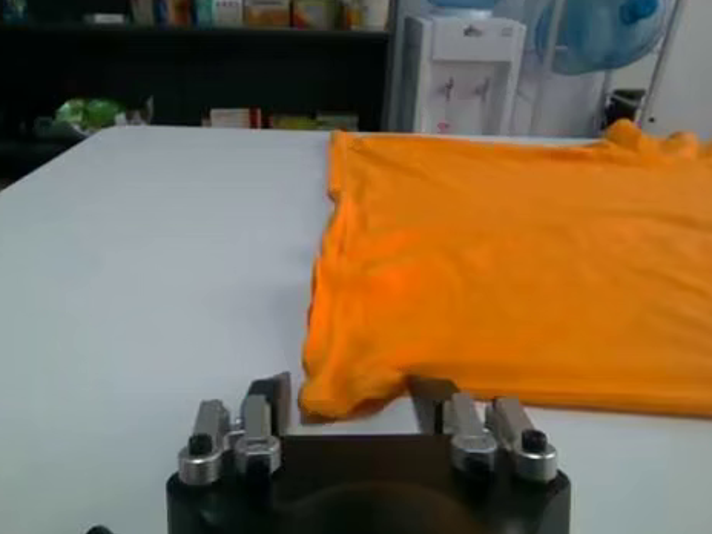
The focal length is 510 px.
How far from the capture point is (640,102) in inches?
69.18

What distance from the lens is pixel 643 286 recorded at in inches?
12.80

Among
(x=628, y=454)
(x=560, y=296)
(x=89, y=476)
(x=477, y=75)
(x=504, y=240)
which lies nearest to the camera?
(x=89, y=476)

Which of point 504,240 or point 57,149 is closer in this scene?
point 504,240

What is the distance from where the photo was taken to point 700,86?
1.920 meters

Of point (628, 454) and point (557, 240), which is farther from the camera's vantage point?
point (557, 240)

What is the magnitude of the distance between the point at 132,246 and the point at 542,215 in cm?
31.8

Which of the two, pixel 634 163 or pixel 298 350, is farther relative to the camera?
pixel 634 163

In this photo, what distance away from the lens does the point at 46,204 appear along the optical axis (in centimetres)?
39.9

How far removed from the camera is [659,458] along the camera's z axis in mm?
207

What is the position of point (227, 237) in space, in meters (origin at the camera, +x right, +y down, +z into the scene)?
(-0.094, -0.022, 0.364)

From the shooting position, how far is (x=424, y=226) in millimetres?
391

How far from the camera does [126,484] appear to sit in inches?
7.12

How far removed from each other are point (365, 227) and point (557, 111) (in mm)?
1811

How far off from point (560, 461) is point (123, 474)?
0.557ft

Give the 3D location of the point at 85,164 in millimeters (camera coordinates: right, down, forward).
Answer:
(-274, -103, 492)

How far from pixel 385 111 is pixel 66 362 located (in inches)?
62.98

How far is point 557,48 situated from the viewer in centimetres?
153.3

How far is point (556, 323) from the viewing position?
28.4 cm

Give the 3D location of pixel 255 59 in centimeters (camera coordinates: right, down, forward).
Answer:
(-35.3, -72.6, 174.1)

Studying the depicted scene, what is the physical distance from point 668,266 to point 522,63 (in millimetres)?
1654

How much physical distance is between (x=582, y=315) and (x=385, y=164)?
27.5cm

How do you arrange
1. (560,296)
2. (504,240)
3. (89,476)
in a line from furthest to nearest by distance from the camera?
1. (504,240)
2. (560,296)
3. (89,476)
